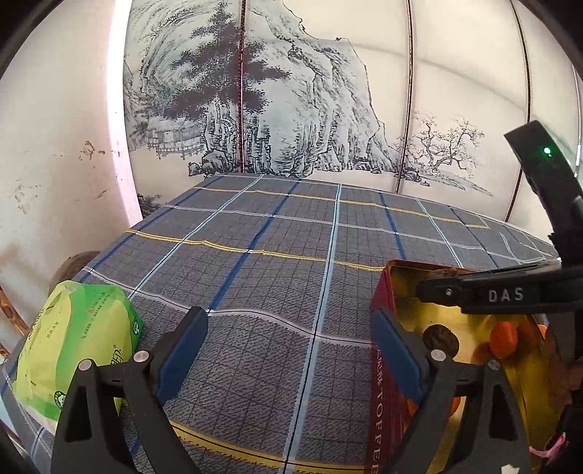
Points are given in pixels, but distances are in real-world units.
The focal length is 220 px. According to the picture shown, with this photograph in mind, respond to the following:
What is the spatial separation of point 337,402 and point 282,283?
0.440 feet

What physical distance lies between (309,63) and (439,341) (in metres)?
0.677

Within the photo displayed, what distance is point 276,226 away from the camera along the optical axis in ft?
1.131

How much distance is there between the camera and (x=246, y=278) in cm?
24.1

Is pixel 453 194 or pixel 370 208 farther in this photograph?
pixel 453 194

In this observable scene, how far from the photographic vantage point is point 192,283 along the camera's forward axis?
0.757ft

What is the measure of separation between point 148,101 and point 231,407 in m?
0.875

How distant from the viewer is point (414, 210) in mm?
437

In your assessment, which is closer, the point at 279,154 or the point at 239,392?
the point at 239,392

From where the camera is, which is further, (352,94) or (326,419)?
(352,94)

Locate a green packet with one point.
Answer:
(73, 346)

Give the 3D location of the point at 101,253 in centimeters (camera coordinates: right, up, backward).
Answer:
(-29.8, -0.9, -26.2)

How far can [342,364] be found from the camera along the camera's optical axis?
159 millimetres

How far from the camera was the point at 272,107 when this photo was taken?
0.555 meters

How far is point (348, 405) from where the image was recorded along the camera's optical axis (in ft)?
0.421

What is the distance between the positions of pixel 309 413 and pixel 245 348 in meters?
0.068

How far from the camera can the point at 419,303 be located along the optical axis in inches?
8.23

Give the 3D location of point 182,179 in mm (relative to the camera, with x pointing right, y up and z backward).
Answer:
(-384, 242, -711)
